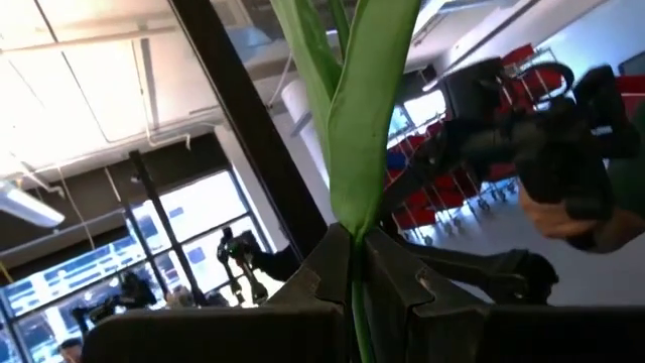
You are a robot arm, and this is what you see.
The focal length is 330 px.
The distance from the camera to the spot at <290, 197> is 13.3 inches.
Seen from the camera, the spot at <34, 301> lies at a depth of 130.9 inches.
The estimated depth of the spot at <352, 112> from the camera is 3.8 inches.
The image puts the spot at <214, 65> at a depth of 13.7 inches.
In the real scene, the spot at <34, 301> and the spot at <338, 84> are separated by 180.1 inches, point to point.
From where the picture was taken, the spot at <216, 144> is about 182.4 inches away.
